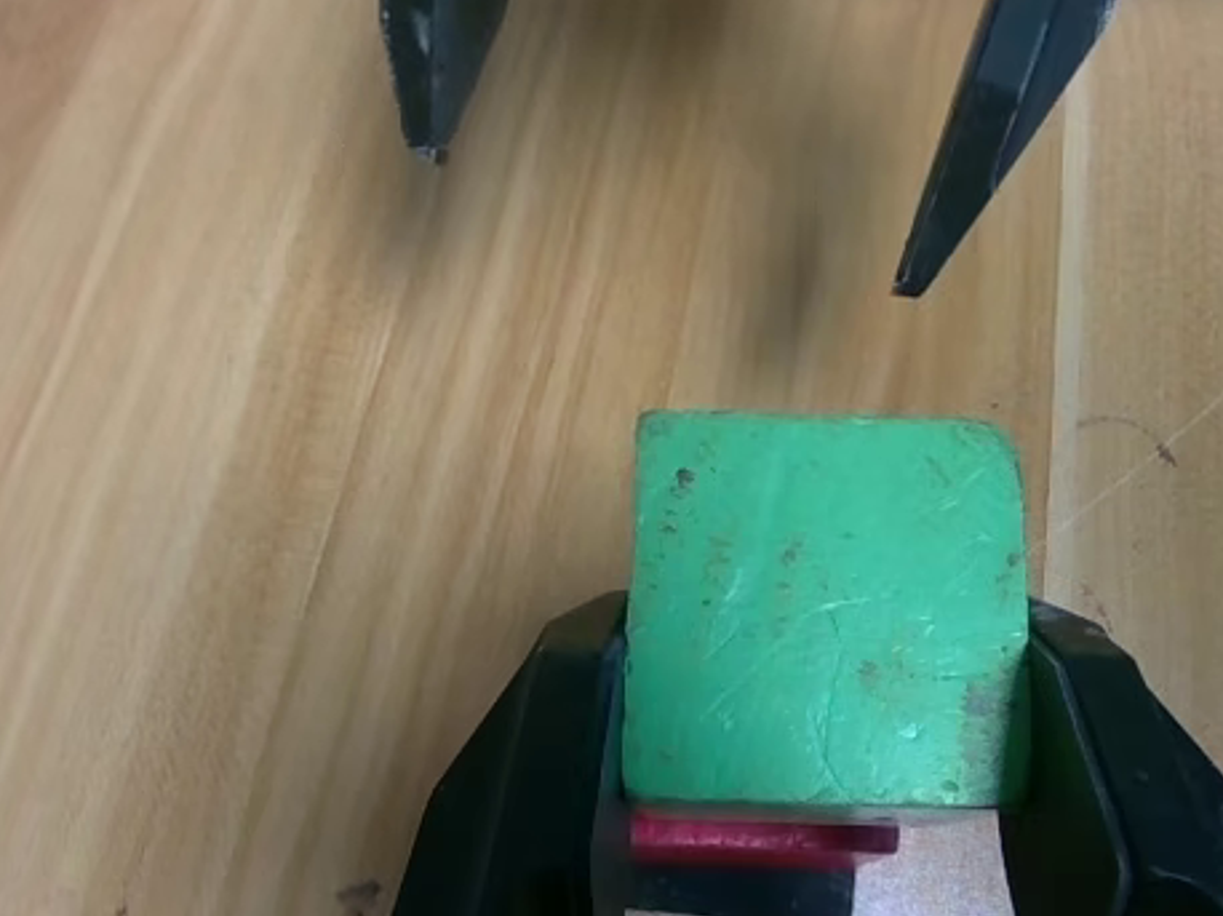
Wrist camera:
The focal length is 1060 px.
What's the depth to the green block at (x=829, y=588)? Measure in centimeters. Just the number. 10.7
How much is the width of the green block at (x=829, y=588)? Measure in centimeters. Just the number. 4.0
